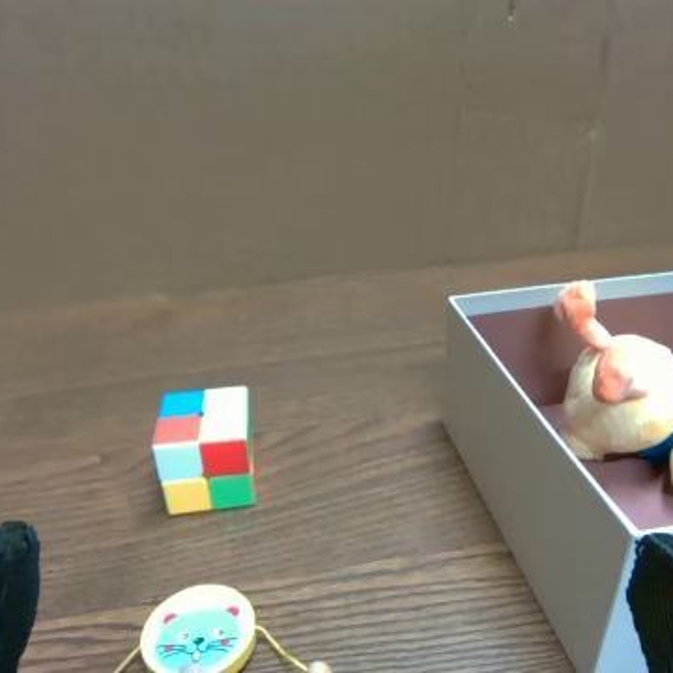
Input: Moving the cube @ (x=200, y=429) the least distance sideways to touch a side border, which border, right or left, would it touch?
Output: Left.
Input: Gripper yanks the cube @ (x=200, y=429) sideways, camera view: which way does it go, right or left?
Output: Right.
